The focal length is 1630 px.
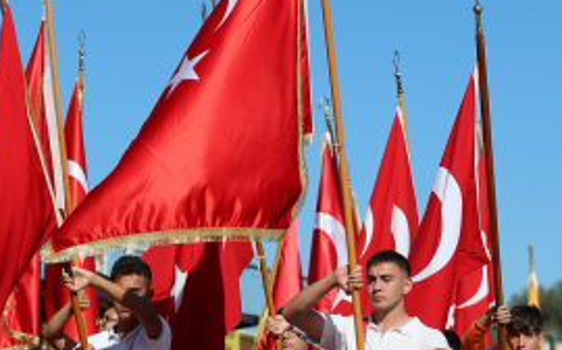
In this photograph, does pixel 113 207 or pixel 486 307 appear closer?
pixel 113 207

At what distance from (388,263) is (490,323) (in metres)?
0.81

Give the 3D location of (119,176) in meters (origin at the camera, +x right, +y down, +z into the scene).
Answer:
(-0.80, 0.01, 8.14)

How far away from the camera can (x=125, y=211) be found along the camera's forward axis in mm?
8051

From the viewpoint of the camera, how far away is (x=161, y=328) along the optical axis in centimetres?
884

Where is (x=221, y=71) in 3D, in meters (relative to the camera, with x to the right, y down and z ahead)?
(-0.30, -0.52, 8.41)

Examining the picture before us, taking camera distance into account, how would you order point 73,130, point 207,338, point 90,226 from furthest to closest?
point 73,130 > point 207,338 > point 90,226

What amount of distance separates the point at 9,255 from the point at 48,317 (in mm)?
1064

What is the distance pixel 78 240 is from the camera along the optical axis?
803cm

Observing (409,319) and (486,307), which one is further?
(486,307)

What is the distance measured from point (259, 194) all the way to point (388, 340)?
1.03 metres

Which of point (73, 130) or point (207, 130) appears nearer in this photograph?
point (207, 130)

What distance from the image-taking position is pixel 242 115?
8.40 metres

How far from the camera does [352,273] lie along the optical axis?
25.7 ft

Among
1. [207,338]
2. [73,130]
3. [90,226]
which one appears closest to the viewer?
[90,226]

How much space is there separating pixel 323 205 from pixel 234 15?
5.80 metres

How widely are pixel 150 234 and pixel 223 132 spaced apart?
0.68 meters

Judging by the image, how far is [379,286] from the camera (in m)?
8.57

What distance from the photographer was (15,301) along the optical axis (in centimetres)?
1051

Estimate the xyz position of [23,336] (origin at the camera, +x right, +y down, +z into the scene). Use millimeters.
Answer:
(-1542, 970, 9866)

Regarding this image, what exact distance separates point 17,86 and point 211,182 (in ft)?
5.10

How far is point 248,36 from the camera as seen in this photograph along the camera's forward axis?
336 inches

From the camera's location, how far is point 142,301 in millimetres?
8592
